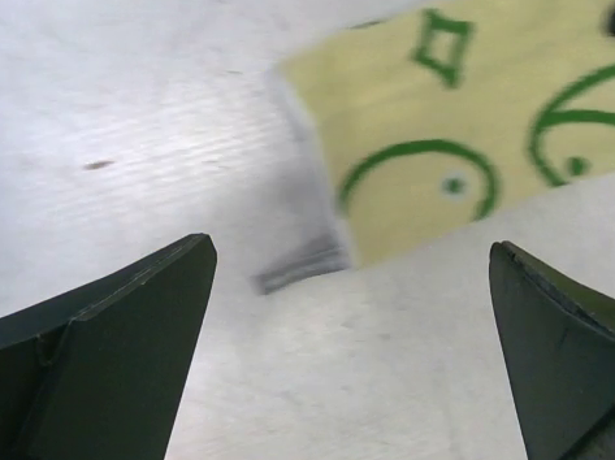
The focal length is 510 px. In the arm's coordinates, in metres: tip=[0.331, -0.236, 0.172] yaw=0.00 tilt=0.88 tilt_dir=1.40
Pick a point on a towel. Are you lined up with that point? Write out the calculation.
Towel: at (494, 95)
Where the gripper would land if it went straight down: (309, 214)
Gap right in the image ≈ 0.108 m
Gap up in the image ≈ 0.072 m
Image right, in the arm's axes = (cos(yaw), sin(yaw)) = (cos(0.00), sin(0.00)) = (1.000, 0.000)
Image up, in the arm's axes = (-sin(yaw), cos(yaw)) = (0.000, 1.000)
Move = gap right × image right + gap up × image up = 0.108 × (1.000, 0.000) + 0.072 × (0.000, 1.000) = (0.108, 0.072) m
Target = tip + move = (0.331, -0.236) + (0.108, 0.072) = (0.439, -0.164) m
Length of the move = √(0.108² + 0.072²) = 0.130 m
Lined up (within 0.02 m)? 0.130 ≥ 0.02, so no
